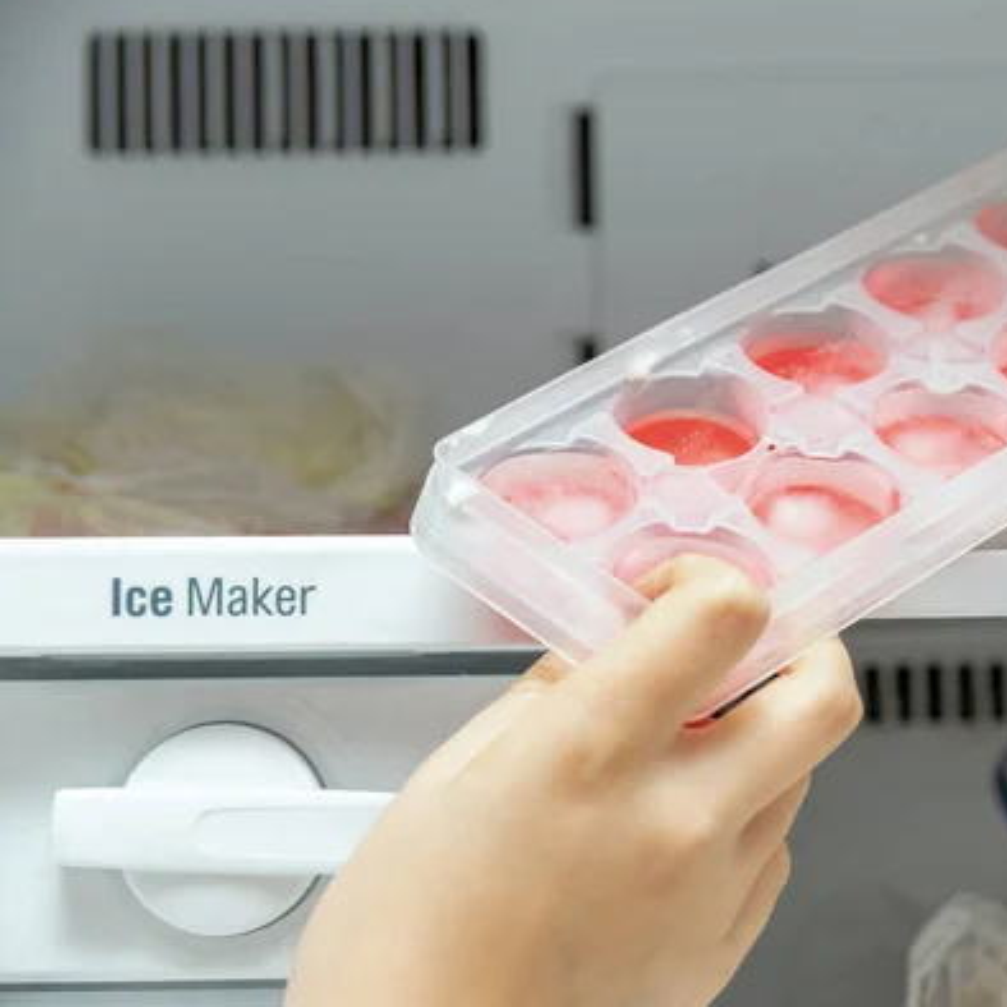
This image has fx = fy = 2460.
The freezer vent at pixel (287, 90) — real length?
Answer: 142mm
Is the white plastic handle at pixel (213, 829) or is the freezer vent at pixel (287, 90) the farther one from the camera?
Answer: The freezer vent
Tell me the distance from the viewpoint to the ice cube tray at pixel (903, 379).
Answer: 705mm
